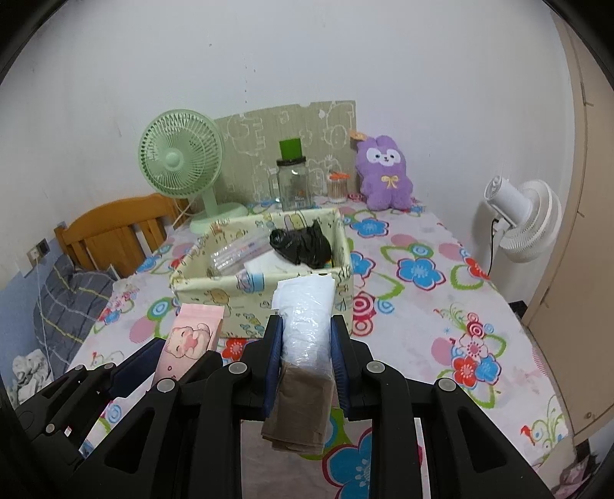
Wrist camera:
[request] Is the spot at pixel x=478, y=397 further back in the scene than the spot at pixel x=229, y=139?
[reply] no
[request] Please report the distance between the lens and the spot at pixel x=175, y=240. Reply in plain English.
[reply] Around 55.9 centimetres.
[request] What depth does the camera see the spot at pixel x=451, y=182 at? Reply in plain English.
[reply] It's about 63.3 centimetres away.
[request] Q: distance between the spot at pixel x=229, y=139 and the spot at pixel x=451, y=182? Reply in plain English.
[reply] It comes to 71.0 centimetres.
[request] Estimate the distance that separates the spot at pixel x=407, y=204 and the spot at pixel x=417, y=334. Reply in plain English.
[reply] Estimated: 38.8 centimetres.
